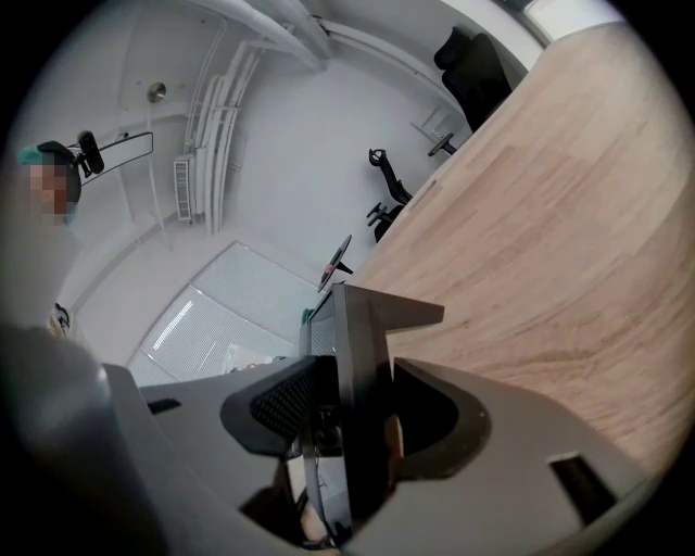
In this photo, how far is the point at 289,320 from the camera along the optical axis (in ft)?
7.621

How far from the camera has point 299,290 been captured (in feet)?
8.809

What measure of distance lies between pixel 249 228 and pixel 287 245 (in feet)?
2.630

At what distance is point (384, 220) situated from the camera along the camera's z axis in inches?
59.12

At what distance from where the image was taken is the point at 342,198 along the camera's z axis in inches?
79.07

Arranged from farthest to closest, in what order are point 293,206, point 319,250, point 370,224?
1. point 319,250
2. point 293,206
3. point 370,224

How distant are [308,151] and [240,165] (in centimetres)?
116.4

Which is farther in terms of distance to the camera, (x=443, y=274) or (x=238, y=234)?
(x=238, y=234)

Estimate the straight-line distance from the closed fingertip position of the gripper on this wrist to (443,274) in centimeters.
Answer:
15.7

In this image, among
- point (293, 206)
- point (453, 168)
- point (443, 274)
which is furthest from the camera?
point (293, 206)

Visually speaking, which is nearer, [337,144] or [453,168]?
[453,168]

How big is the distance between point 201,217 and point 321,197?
2.301 meters

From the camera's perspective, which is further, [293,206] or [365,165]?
[293,206]

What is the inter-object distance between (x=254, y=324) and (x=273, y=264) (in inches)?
42.58

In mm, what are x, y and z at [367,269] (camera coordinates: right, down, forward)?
(54, -26, 494)

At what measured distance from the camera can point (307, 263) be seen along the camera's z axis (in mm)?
2837

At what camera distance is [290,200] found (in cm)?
215.3

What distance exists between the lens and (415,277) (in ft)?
0.792

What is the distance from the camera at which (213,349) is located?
62.20 inches

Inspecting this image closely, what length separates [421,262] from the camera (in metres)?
0.245

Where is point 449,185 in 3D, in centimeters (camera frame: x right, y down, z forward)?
(20.0, -18.8, 27.6)

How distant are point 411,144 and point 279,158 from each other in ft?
5.380

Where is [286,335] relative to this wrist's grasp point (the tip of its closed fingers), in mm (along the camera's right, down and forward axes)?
(-903, 757, 2086)

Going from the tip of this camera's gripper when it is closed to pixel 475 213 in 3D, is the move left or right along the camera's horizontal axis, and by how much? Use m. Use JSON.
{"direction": "right", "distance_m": 0.171}

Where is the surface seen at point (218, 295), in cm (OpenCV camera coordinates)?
(-183.6, 24.6, 193.9)

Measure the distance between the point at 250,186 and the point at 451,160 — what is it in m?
2.752

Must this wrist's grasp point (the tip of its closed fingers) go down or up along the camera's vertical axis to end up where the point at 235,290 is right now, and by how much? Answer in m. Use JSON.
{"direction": "down", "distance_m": 0.124}
